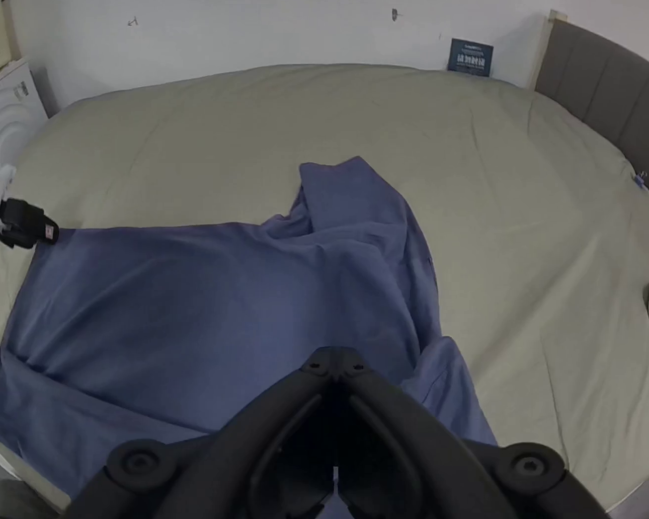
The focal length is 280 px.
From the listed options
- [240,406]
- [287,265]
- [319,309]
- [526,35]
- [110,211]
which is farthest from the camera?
[526,35]

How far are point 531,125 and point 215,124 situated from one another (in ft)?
2.381

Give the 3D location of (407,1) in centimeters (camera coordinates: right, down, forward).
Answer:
(26.1, -83.2, 62.7)

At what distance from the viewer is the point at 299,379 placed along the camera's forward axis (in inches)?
3.47

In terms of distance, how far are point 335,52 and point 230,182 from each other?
0.724 meters

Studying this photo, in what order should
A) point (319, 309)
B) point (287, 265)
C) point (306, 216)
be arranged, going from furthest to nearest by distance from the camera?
1. point (306, 216)
2. point (287, 265)
3. point (319, 309)

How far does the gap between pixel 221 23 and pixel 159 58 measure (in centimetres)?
29.6

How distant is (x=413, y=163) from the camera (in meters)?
0.411

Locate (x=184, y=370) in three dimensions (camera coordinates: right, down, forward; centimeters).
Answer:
(-13.3, 10.8, 23.7)

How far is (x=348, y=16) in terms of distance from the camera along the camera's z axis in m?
0.684

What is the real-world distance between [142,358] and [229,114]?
50.7 centimetres

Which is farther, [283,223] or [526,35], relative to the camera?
[526,35]

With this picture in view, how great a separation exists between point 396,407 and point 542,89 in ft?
3.774

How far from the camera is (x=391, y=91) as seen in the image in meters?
0.598

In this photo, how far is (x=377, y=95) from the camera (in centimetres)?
57.9

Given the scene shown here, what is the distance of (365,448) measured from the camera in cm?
7.8

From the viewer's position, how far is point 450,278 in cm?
29.2

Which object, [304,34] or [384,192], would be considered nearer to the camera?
[384,192]

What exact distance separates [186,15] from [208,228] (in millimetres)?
923

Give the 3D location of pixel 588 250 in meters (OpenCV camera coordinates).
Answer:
(0.383, 0.000, 0.292)

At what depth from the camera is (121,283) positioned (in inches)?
11.48

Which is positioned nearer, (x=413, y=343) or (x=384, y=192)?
(x=413, y=343)

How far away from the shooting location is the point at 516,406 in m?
0.206
